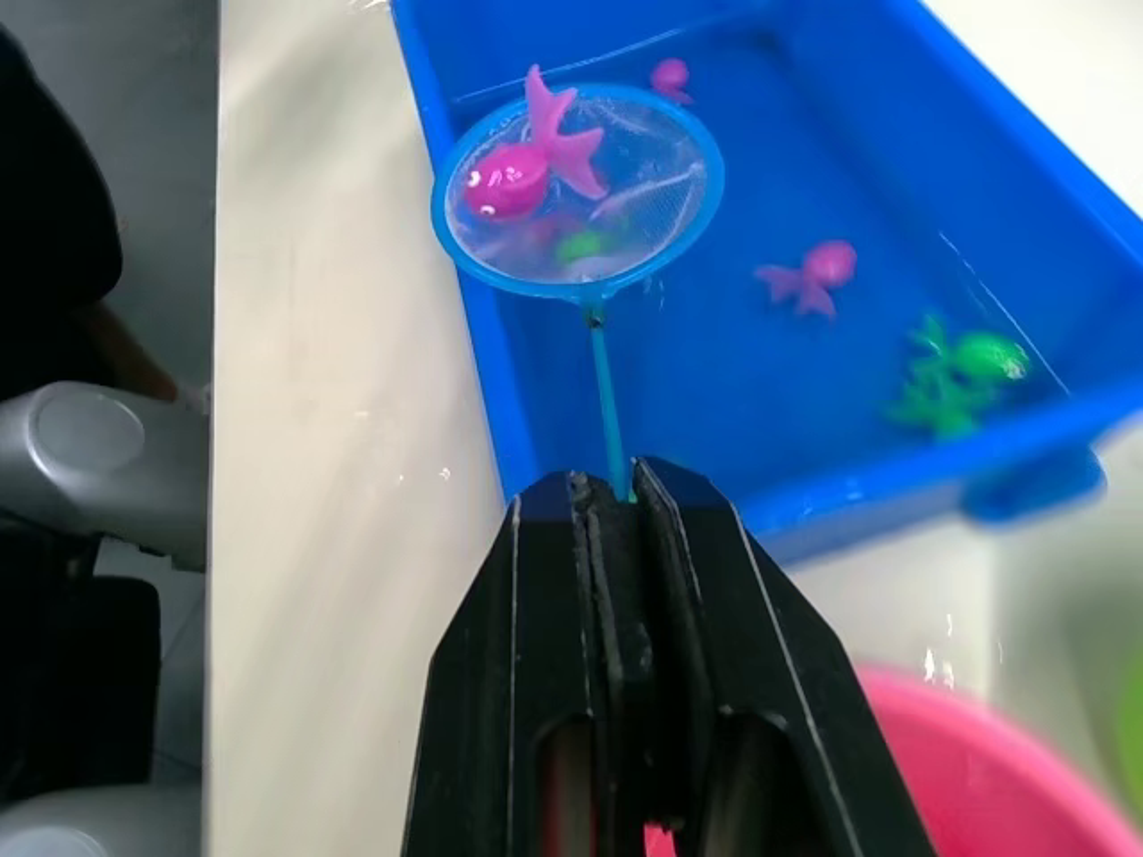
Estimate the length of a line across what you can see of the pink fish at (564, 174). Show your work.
Physical size ≈ 2.9 cm
Endpoints: (511, 143), (602, 196)
Size in the image = sqrt((602 - 511)^2 + (196 - 143)^2) = 105 px
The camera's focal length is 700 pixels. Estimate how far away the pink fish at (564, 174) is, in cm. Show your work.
Distance from the camera = focal length * physical size / size in the image = 700 * 2.9 / 105 = 19.3 cm
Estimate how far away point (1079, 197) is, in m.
0.20
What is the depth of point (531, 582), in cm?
6.4
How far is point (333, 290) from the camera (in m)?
0.34
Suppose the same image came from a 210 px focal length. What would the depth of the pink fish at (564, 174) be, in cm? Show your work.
Distance from the camera = focal length * physical size / size in the image = 210 * 2.9 / 105 = 5.8 cm
